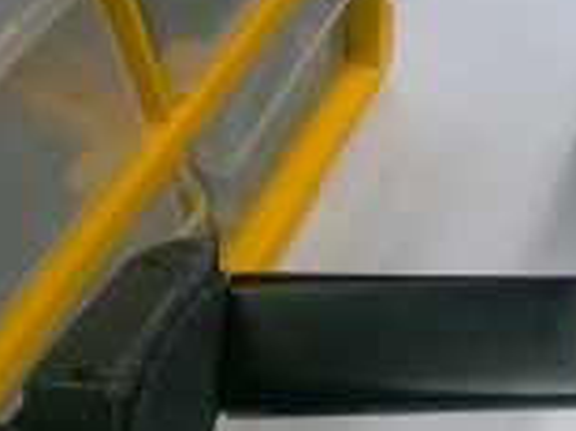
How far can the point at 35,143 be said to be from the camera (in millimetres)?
191

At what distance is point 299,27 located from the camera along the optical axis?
0.277 m

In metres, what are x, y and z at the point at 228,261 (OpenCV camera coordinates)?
(-0.022, 0.018, 0.323)

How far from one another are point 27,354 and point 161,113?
0.073 meters

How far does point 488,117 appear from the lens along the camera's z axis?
38.1cm

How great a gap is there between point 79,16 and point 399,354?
0.420ft

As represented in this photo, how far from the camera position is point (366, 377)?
0.087 m

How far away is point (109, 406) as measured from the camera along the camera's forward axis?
66 millimetres

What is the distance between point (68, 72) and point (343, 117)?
0.600 feet

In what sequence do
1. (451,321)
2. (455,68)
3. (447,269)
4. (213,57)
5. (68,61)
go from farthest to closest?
(455,68) → (447,269) → (213,57) → (68,61) → (451,321)

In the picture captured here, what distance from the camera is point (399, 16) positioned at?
415 millimetres

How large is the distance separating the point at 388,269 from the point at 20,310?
0.175 meters

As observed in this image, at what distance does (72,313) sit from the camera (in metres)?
0.224

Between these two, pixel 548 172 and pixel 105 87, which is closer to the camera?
pixel 105 87

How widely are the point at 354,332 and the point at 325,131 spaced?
0.881 feet

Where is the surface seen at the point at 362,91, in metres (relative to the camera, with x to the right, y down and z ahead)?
(0.034, -0.056, 0.363)

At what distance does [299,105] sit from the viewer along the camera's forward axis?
1.114 feet

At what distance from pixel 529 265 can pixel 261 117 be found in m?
0.144

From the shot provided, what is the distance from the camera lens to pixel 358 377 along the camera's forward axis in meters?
0.088

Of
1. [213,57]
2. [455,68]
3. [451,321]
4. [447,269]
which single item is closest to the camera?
[451,321]

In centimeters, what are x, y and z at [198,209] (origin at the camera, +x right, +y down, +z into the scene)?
(-2.7, -0.2, 25.9)

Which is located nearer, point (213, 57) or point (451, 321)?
point (451, 321)

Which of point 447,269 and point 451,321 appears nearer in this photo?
point 451,321
